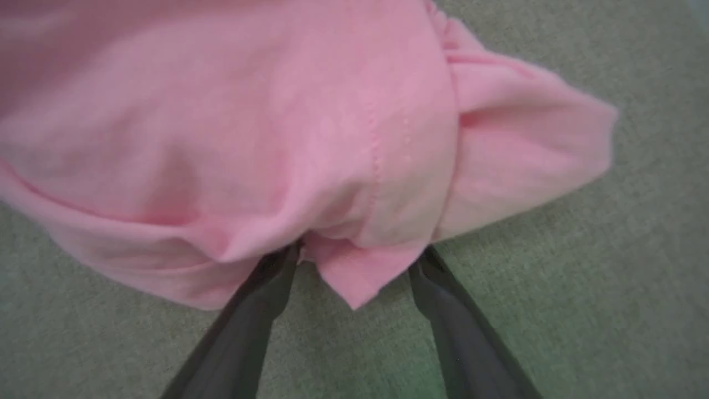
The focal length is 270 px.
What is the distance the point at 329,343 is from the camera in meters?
0.098

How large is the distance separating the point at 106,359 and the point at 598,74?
23.7cm

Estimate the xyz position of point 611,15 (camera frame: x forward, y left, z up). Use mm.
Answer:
(124, -125, 88)

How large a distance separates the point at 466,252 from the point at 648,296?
78 mm

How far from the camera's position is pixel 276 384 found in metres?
0.096

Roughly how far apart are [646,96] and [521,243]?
9.6 cm

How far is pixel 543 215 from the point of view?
106mm

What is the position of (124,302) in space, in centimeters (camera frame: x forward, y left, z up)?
(10.1, 8.7, -4.0)

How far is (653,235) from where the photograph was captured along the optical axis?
0.107m

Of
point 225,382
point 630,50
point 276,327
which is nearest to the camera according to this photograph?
point 225,382

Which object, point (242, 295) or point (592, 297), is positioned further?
point (592, 297)

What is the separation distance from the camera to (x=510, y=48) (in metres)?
0.116

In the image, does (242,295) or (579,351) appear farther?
(579,351)

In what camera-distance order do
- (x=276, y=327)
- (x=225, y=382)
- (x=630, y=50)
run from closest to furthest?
1. (x=225, y=382)
2. (x=276, y=327)
3. (x=630, y=50)

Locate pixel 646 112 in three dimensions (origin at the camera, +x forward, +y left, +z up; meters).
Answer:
(0.117, -0.132, 0.039)

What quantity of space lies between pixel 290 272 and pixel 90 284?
8.6cm

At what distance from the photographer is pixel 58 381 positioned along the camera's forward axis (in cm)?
10.3

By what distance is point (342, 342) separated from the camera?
0.321ft

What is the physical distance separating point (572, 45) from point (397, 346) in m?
0.150

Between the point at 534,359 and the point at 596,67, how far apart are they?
0.128 meters

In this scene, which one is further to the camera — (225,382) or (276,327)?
(276,327)

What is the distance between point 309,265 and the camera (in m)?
0.101

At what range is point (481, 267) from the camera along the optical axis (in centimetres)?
10.2
